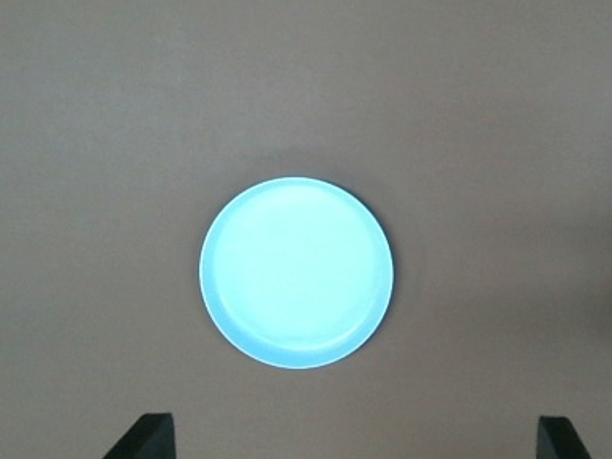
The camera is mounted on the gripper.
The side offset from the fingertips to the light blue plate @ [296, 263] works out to 3 inches left.
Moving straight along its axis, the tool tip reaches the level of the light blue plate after 17 inches.
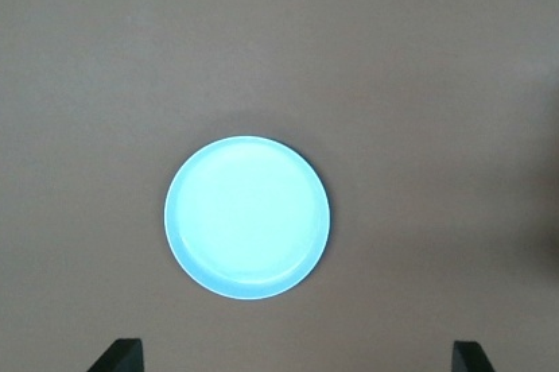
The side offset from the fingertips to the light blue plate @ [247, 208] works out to 3 inches left.
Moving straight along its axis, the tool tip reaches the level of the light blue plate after 17 inches.
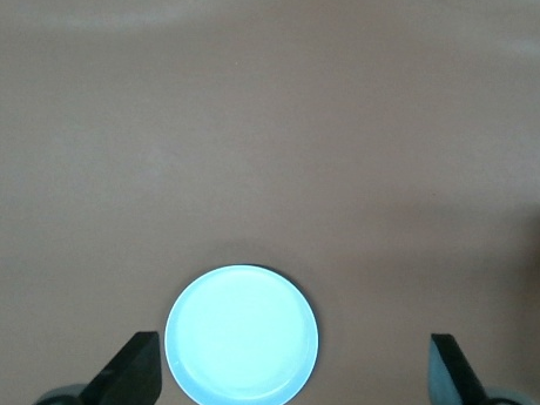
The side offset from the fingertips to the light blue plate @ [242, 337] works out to 4 inches left.
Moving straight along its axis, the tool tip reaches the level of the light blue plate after 15 inches.
